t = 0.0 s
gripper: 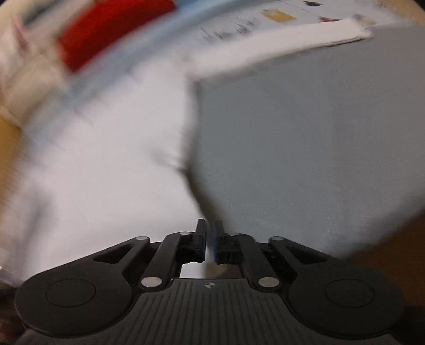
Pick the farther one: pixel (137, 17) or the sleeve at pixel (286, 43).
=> I think pixel (137, 17).
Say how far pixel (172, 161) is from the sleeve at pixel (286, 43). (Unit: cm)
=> Close to 34.6 centimetres.
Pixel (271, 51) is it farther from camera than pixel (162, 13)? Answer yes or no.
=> No
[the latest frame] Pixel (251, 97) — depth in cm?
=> It's about 29.8 centimetres away.
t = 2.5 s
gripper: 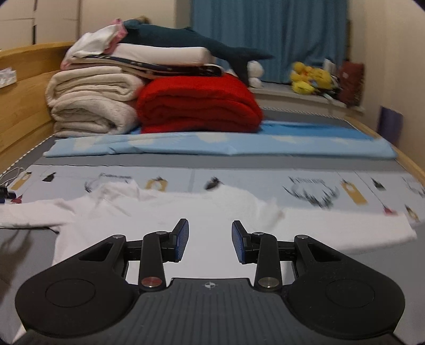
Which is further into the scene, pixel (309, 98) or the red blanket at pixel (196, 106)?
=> That would be pixel (309, 98).
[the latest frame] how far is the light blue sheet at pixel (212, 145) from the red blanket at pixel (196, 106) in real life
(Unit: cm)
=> That's roughly 19.5 centimetres.
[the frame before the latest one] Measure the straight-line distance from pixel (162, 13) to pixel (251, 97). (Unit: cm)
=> 72.7 centimetres or so.
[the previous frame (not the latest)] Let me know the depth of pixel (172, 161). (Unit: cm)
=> Pixel (172, 161) sits about 29.8 centimetres away.
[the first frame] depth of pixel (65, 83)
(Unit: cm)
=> 69.0 centimetres from the camera.
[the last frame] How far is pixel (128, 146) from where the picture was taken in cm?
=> 72.0 centimetres from the camera.
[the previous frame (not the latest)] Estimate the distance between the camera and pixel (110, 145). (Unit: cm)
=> 38.8 centimetres.
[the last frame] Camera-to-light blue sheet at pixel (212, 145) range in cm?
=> Somewhere near 73.7 centimetres.
